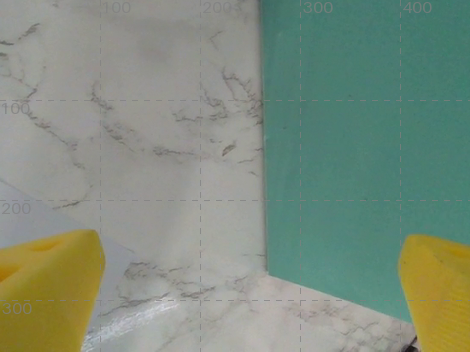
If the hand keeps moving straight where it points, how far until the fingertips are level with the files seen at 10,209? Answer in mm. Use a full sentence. Ignoring sideways offset, the files seen at 10,209 are ahead of the fingertips along the tool axis by 62 millimeters.
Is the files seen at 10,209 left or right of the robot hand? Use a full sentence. Aligning the TCP with the files seen at 10,209 requires a shift to the left.
